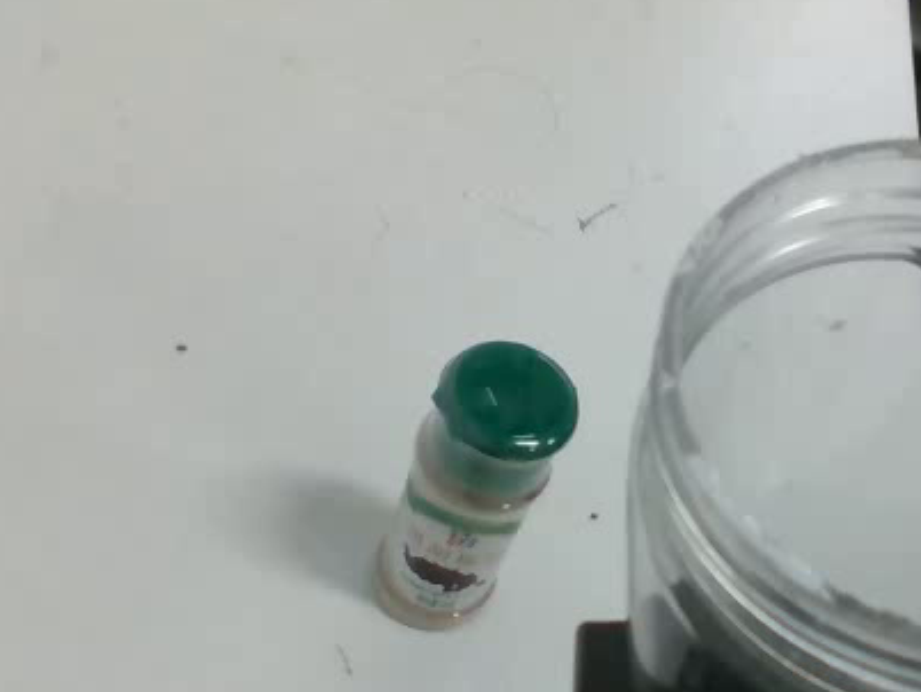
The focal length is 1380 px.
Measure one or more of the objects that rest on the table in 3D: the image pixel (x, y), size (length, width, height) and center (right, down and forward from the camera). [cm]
spice bottle with green cap: [491, 434]; [3.7, 3.5, 10.3]; [0.2, 4.6, 39.4] cm

